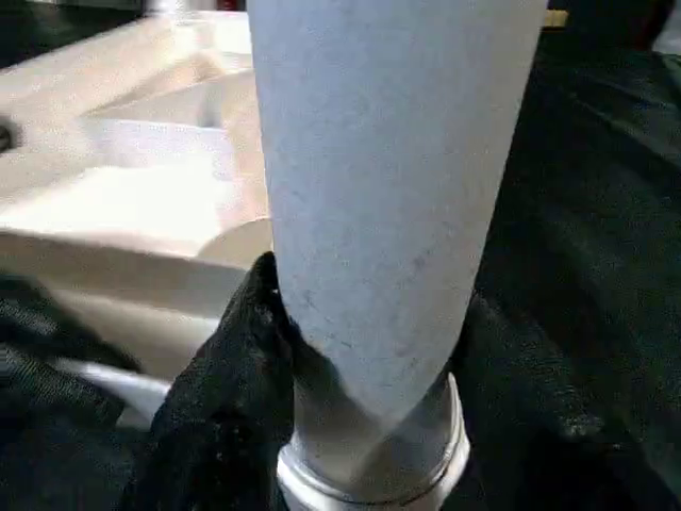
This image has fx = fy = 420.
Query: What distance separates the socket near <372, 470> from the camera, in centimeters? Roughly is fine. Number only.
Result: 9
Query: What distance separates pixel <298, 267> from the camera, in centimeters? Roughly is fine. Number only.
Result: 7
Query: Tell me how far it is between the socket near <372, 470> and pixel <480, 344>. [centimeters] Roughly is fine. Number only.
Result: 4
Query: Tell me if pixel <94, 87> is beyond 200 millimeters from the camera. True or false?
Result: true
